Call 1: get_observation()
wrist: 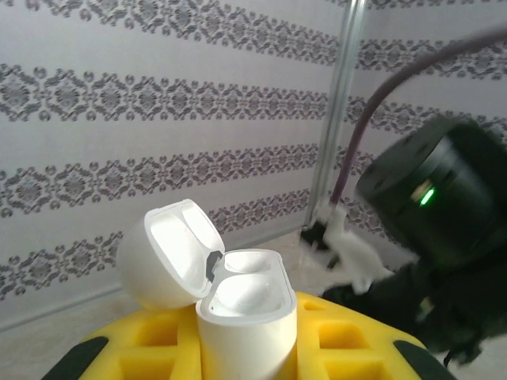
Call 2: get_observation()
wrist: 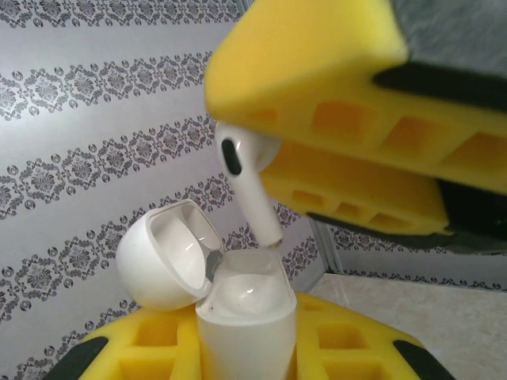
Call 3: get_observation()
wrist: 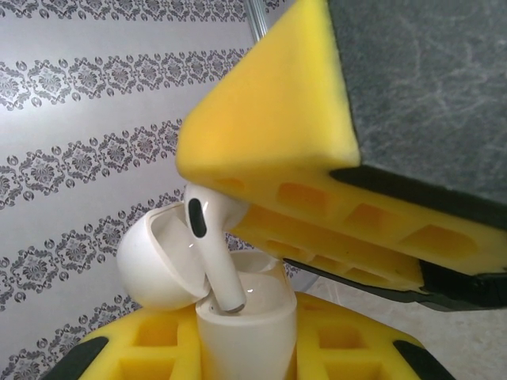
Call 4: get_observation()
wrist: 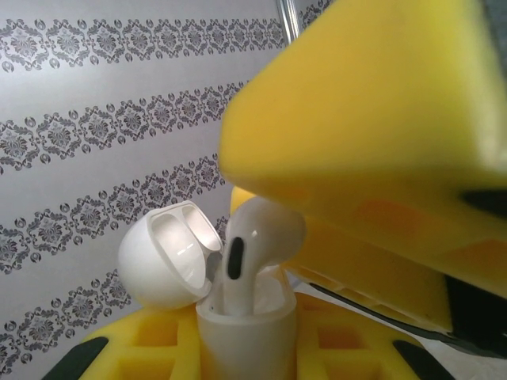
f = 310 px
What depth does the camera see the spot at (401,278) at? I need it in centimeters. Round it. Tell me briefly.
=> Roughly 7 cm from the viewpoint.
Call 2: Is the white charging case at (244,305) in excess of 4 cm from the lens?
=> yes
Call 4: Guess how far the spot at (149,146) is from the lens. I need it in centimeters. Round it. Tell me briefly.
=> Roughly 57 cm from the viewpoint.
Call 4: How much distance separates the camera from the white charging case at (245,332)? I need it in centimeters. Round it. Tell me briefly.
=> The camera is 6 cm from the white charging case at (245,332).
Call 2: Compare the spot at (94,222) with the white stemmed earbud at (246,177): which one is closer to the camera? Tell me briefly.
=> The white stemmed earbud at (246,177) is nearer.
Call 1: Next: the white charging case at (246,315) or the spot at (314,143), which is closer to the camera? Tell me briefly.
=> The white charging case at (246,315) is nearer.
